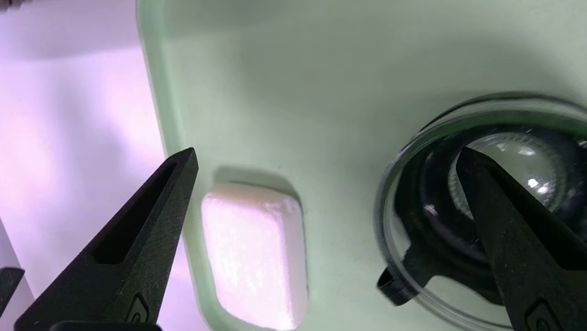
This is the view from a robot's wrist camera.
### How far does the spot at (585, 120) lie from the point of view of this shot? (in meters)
approximately 0.109m

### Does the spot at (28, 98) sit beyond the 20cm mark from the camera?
yes

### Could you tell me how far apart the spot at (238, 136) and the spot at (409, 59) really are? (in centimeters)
approximately 10.7cm

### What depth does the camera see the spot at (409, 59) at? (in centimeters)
approximately 14.6cm

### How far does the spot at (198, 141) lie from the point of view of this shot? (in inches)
approximately 8.9in

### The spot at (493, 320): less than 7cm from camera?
no

